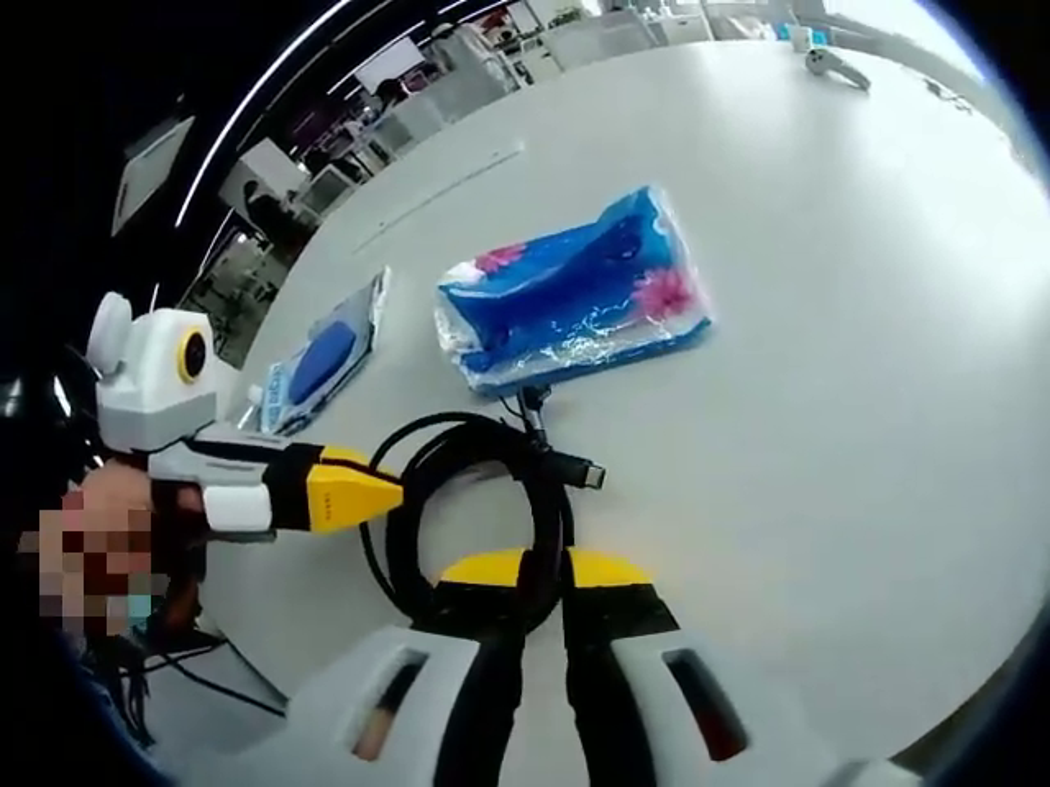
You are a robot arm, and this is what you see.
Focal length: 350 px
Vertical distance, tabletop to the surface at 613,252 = 25 mm
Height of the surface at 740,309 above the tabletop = 0 mm
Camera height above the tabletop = 135 mm
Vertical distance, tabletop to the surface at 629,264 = 15 mm
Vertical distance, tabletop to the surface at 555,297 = 15 mm
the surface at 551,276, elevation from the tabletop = 26 mm
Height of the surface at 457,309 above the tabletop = 28 mm
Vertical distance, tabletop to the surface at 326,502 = 56 mm
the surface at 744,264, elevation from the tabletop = 0 mm
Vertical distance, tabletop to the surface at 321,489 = 60 mm
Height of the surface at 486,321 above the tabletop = 16 mm
